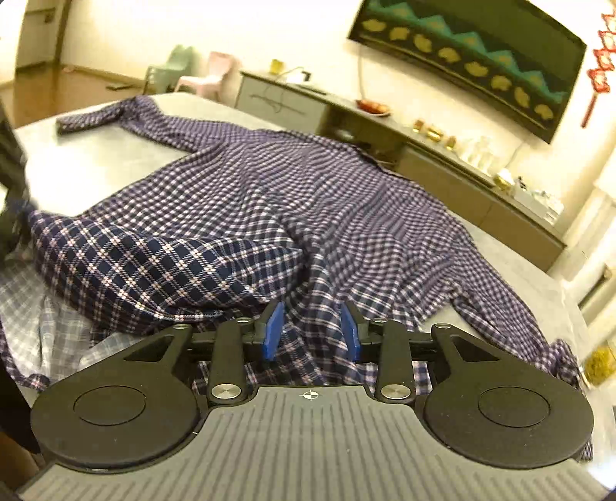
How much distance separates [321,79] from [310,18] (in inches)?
18.88

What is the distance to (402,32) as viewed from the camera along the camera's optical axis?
4.097ft

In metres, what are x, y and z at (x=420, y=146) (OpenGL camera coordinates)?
(0.560, 0.546, -1.363)

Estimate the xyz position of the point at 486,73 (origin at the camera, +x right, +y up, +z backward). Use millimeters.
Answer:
(961, 982, -1159)

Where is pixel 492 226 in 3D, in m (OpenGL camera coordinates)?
(0.951, 0.129, -1.319)

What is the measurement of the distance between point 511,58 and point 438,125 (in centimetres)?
65.4

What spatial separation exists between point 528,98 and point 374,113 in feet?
3.10

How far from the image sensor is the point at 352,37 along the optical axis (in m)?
1.39

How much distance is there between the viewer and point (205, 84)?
5.625 feet

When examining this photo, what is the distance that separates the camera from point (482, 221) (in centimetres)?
133.4

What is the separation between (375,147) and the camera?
5.316 ft

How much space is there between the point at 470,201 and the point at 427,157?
0.32 meters

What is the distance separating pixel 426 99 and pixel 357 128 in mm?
471

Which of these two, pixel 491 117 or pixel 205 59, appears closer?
pixel 491 117

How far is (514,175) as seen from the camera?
1.41 metres

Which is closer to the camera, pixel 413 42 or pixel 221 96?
pixel 413 42

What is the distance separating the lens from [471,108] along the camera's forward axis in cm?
137.3

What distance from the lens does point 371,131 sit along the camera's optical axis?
158.8 centimetres

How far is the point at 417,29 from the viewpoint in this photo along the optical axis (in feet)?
3.94

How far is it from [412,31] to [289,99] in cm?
84.6
